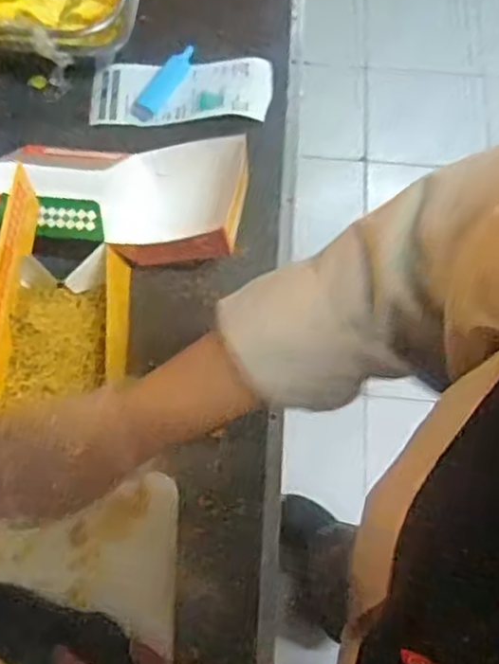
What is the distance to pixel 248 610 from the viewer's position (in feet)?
1.650

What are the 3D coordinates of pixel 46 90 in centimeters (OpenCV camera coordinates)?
(-21.6, -25.5, 70.5)

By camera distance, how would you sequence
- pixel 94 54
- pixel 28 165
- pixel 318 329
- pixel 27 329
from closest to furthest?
pixel 318 329 < pixel 27 329 < pixel 28 165 < pixel 94 54

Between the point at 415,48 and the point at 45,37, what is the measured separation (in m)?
1.393

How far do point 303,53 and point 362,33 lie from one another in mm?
193

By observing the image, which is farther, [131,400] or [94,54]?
[94,54]

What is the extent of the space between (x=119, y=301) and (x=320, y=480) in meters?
0.767

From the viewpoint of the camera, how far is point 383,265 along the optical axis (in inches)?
15.05

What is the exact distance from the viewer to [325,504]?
1251mm

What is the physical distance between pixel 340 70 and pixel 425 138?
13.14 inches

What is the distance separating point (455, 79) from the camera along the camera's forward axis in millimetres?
1849

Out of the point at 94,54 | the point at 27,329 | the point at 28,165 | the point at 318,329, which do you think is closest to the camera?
the point at 318,329

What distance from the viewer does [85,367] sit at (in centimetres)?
55.6

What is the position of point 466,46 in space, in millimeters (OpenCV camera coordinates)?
(559, -748, 1865)

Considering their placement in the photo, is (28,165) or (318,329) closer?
(318,329)

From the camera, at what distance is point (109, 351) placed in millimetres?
572

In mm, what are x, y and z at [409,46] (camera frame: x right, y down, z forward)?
(404, -738, 1825)

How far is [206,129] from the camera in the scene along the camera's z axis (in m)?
0.701

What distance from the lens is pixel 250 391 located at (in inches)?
15.99

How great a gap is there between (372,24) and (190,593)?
172.9 cm

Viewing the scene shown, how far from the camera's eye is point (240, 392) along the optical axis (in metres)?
0.406

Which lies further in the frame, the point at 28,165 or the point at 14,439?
the point at 28,165

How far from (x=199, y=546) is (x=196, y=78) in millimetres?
471
